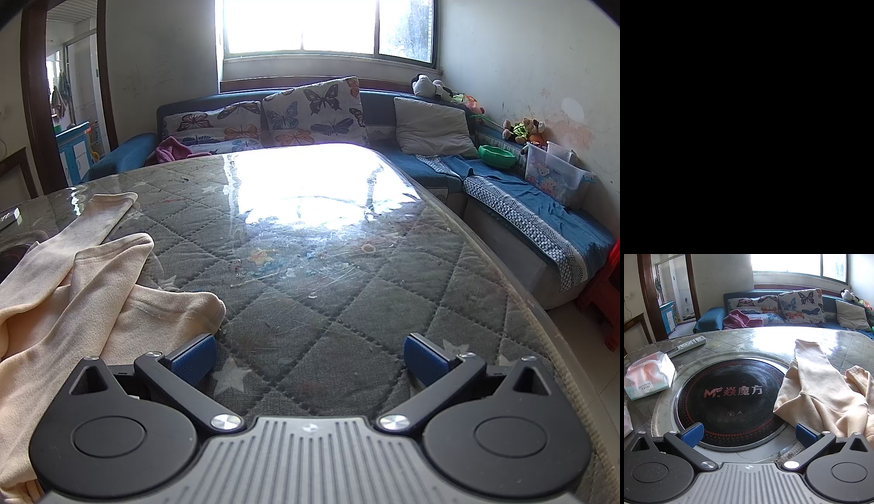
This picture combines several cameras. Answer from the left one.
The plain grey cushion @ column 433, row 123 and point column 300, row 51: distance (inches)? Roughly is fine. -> I get 55 inches.
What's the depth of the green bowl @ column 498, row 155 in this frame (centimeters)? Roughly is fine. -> About 144 centimeters.
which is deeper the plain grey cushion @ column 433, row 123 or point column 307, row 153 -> The plain grey cushion @ column 433, row 123 is more distant.
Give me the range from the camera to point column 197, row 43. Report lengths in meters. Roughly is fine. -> 1.34 meters or so.
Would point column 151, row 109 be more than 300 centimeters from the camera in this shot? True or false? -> False
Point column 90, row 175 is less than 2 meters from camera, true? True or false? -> True
